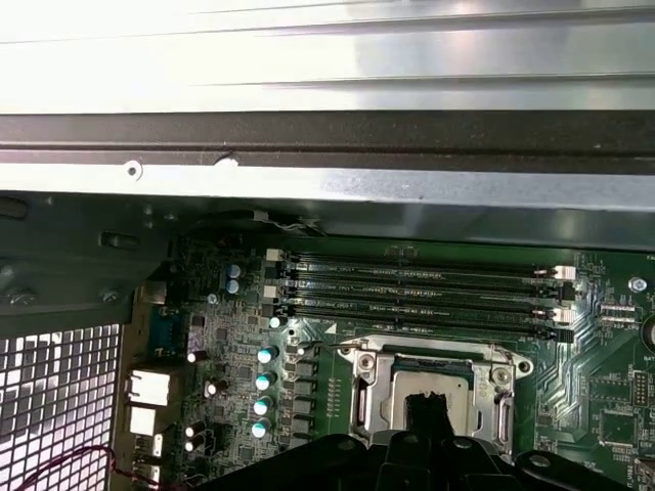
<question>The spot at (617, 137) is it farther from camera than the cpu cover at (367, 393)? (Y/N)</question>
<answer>N</answer>
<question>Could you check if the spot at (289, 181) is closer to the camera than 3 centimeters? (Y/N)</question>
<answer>N</answer>
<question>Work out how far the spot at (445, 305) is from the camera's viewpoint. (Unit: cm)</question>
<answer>~21.4 centimeters</answer>
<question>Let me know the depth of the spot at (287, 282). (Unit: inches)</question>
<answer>~8.8 inches</answer>
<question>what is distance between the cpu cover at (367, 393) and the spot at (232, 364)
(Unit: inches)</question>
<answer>~3.1 inches</answer>
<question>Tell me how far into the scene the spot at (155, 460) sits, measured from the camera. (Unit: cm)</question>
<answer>~22.5 centimeters</answer>
